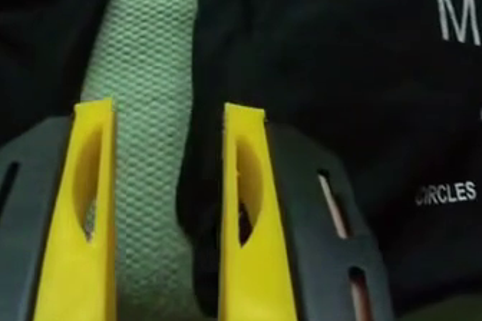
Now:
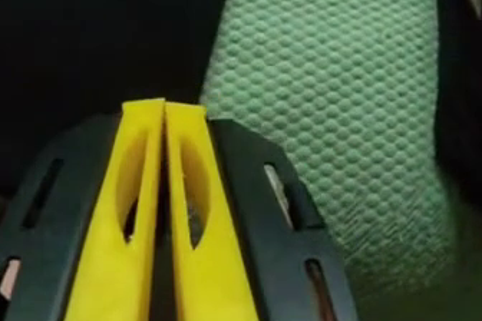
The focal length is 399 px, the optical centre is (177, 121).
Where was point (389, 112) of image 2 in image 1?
[139, 190]
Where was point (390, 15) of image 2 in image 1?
[149, 113]
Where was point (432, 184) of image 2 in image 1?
[178, 240]
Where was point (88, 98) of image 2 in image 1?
out of view
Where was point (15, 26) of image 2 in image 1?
out of view
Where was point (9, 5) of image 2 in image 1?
out of view
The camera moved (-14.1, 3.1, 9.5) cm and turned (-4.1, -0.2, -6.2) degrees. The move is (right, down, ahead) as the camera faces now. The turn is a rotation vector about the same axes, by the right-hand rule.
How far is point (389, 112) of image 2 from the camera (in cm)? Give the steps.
In image 1: (139, 190)
Lens distortion: too large to triangulate
Depth ≈ 19.1 cm
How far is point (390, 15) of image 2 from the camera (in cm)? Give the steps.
In image 1: (149, 113)
Lens distortion: too large to triangulate
Depth ≈ 20.5 cm
